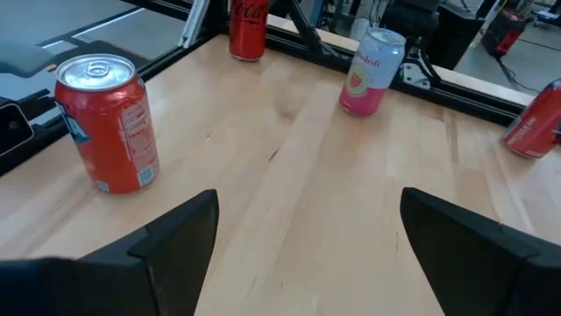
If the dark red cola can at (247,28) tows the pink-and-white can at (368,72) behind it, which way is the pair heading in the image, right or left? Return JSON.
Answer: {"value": "left"}
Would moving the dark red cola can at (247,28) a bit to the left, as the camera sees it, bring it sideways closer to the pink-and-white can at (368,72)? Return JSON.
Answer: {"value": "no"}
